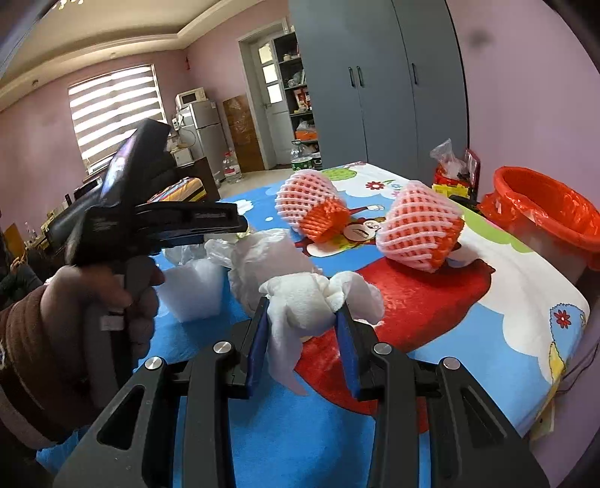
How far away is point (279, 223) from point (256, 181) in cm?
270.7

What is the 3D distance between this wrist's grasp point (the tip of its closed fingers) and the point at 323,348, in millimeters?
55

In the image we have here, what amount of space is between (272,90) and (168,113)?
163.8cm

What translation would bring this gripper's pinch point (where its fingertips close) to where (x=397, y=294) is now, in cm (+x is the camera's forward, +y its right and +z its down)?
(6.2, 8.4, 0.5)

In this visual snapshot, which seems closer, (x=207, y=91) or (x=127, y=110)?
(x=127, y=110)

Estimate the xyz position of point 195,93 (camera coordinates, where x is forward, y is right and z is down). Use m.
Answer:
(2.615, -1.588, -2.308)

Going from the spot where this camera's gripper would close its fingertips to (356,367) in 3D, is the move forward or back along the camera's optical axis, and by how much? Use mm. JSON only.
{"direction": "back", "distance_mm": 62}

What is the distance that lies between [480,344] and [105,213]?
268mm

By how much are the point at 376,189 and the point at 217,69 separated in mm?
3610

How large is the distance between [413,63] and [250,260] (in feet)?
5.746

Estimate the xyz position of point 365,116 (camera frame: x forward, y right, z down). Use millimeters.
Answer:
(1480, 472, -975)

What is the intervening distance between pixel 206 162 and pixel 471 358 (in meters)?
2.550

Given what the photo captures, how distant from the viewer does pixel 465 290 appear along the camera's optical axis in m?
0.171

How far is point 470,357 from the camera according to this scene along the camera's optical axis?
12.1 cm

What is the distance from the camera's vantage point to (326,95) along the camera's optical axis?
1491 mm

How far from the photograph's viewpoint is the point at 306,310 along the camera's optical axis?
0.339 feet

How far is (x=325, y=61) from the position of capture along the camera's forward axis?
1307 millimetres

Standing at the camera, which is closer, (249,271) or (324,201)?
(249,271)

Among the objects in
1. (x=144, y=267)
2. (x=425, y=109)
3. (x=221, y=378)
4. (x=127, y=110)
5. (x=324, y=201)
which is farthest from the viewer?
(x=127, y=110)

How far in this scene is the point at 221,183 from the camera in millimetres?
3154

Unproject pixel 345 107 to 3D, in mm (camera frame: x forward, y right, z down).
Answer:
(1495, 325, -1058)

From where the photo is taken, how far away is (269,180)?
2.758 meters

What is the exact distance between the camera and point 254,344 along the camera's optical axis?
7.9 cm

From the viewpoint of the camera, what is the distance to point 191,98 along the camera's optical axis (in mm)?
2633

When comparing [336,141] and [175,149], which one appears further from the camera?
[175,149]

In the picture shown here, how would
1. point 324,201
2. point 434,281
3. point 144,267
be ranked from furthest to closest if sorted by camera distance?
point 324,201, point 434,281, point 144,267

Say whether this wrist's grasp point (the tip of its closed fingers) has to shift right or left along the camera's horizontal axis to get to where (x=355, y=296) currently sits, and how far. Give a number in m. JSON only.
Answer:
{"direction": "right", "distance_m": 0.025}
